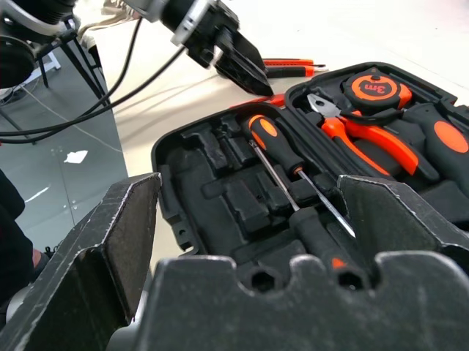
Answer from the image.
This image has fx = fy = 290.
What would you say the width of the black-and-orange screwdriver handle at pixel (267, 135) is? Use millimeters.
About 22 mm.
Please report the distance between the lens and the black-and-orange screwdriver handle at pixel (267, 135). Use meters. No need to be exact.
About 0.28 m.
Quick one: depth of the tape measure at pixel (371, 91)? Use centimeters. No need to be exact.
About 29 cm.
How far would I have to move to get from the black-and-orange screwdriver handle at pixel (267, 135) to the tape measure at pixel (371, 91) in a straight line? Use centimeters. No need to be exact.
About 12 cm.
